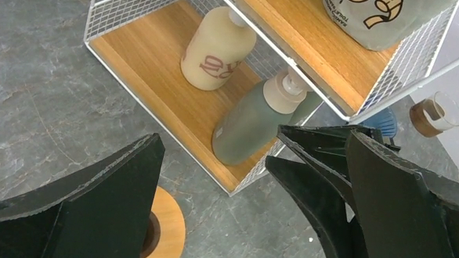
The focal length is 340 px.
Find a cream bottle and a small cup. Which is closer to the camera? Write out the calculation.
Cream bottle: pixel (223, 40), depth ≈ 43.4 cm
Small cup: pixel (435, 116), depth ≈ 63.8 cm
Compare the depths: 43.4 < 63.8
Closer to the camera: cream bottle
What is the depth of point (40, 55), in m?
0.440
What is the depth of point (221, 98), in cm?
53.3
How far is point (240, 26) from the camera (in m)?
0.433
